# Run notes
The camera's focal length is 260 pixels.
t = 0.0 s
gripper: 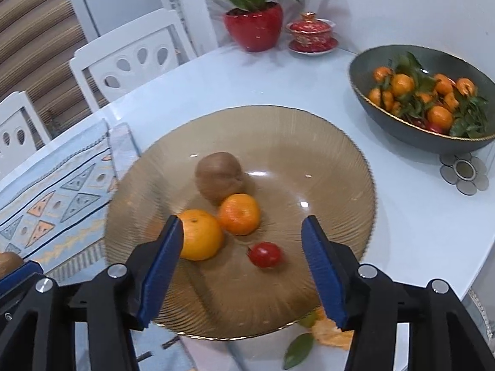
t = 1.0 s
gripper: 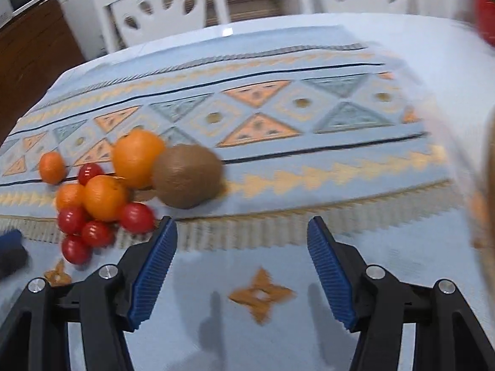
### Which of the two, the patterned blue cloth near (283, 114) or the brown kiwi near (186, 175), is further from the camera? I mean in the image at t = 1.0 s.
the patterned blue cloth

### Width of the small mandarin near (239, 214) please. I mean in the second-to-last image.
4.5 cm

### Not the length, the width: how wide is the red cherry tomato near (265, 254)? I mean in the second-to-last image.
3.0 cm

